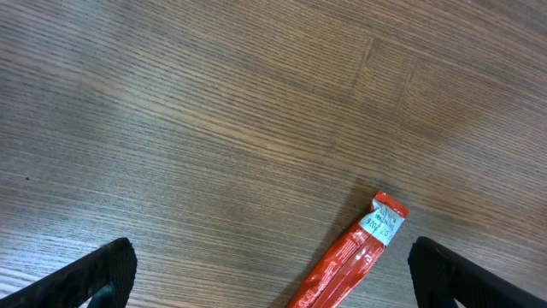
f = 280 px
the surface at column 408, row 73-the surface at column 45, row 42 closer to camera: surface at column 45, row 42
camera depth of the surface at column 382, row 216 (cm): 19.2
Distance (the surface at column 19, row 51, the surface at column 45, row 42) (cm): 1.5
depth at the surface at column 211, row 132 (cm): 18.3
the surface at column 211, row 132 to the surface at column 310, row 150 straight line (cm): 6.9
depth at the surface at column 19, row 51 (cm): 16.0
the surface at column 162, row 254 camera depth (cm): 18.8
